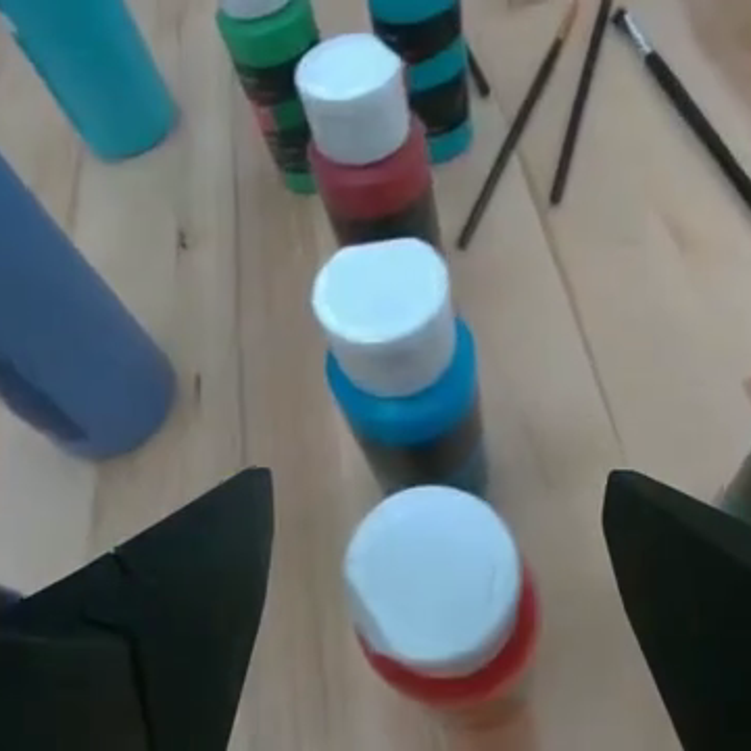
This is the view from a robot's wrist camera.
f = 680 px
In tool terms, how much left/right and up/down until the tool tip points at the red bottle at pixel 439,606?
left by 0.1 inches, down by 0.3 inches

